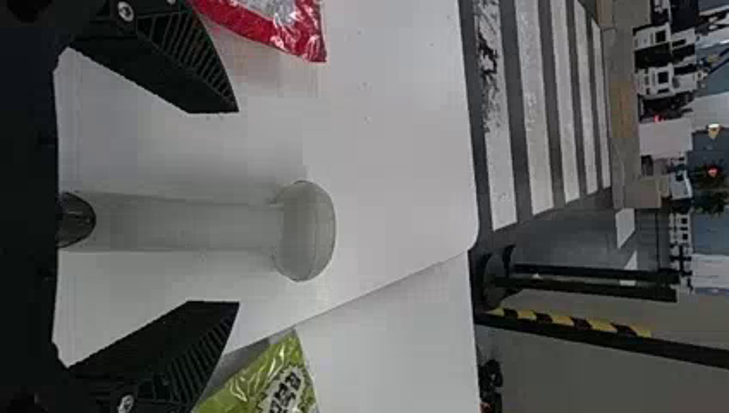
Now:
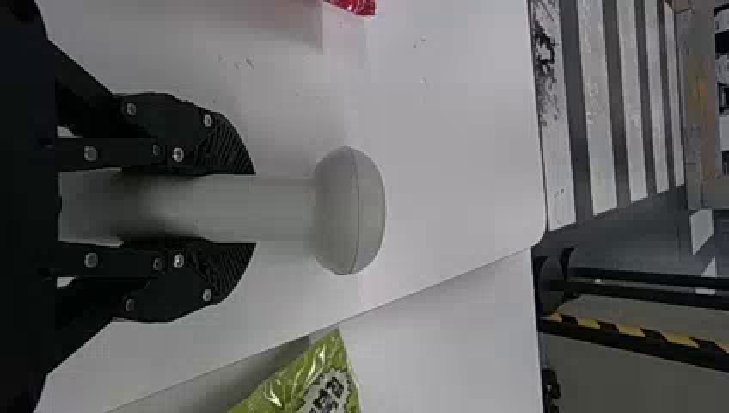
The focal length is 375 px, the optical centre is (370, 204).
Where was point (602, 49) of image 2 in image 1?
[539, 61]
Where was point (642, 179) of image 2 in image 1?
[574, 182]
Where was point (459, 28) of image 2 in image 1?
[402, 63]
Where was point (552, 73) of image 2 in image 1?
[495, 82]
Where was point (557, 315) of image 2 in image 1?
[501, 309]
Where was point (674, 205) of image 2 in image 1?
[602, 205]
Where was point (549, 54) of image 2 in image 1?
[491, 65]
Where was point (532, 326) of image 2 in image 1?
[469, 319]
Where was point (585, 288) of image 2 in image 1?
[524, 283]
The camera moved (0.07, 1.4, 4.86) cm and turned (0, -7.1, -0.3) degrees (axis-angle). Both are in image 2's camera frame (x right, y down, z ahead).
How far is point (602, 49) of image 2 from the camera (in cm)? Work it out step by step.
Same point in image 1: (539, 61)
Lens distortion: small
With the camera's turn undone = (539, 61) rotated by (0, 7.1, 0.3) degrees = (599, 52)
Parallax in x = 599 - 602 = -3 px, too small to triangulate
Depth by eye ≈ 291.9 cm
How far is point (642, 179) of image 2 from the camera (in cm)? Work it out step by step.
Same point in image 1: (574, 182)
Lens distortion: small
With the camera's turn undone = (574, 182) rotated by (0, 7.1, 0.3) degrees = (639, 182)
Parallax in x = 639 - 642 = -3 px, too small to triangulate
Depth by eye ≈ 353.9 cm
